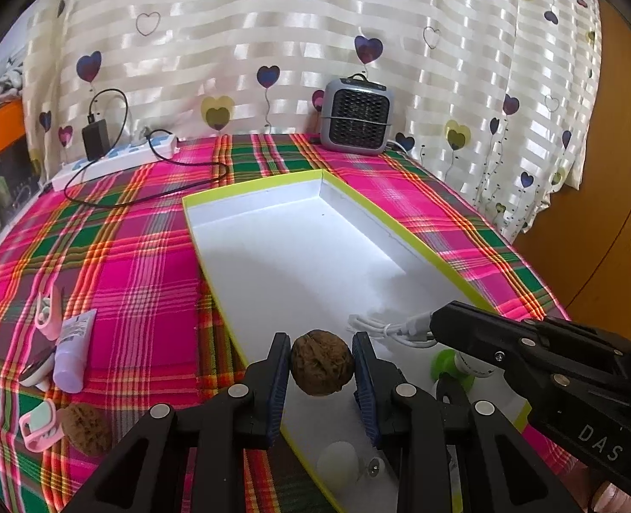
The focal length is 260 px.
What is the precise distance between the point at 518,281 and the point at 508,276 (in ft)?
0.051

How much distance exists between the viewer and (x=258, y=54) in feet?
1.180

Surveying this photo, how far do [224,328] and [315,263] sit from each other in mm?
89

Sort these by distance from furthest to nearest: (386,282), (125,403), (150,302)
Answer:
(386,282) > (150,302) > (125,403)

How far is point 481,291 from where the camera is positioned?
20.8cm

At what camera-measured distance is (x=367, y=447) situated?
108mm

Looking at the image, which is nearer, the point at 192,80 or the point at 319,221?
the point at 319,221

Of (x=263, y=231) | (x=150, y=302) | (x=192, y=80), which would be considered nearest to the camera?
(x=150, y=302)

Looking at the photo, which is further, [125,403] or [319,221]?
[319,221]

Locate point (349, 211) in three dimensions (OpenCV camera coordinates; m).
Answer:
(0.033, -0.044, 0.256)

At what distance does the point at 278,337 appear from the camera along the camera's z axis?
0.365ft

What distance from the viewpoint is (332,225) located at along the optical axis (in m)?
0.252

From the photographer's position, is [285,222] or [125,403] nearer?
[125,403]

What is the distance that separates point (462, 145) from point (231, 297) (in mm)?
631

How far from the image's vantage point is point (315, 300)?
0.598 feet

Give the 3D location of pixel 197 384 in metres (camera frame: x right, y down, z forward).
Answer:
(-0.068, 0.071, 0.126)

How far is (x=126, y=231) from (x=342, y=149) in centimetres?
34.8

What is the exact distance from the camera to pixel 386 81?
441 mm

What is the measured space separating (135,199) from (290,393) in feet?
0.942

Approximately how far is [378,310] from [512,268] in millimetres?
196

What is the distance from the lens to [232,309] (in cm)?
16.8

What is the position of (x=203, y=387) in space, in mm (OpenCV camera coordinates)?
(-63, 72, 126)

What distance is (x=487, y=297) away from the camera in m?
0.204
